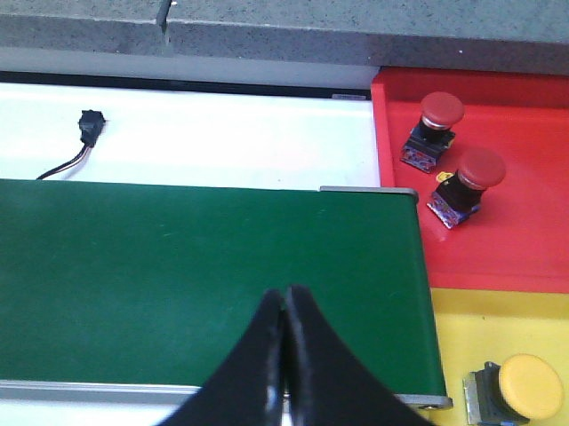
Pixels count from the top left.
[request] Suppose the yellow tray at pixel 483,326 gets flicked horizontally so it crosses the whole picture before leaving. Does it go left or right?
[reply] left
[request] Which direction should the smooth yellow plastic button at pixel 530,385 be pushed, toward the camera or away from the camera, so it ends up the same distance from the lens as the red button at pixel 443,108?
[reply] away from the camera
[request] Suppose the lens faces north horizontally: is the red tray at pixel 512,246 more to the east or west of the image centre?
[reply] east
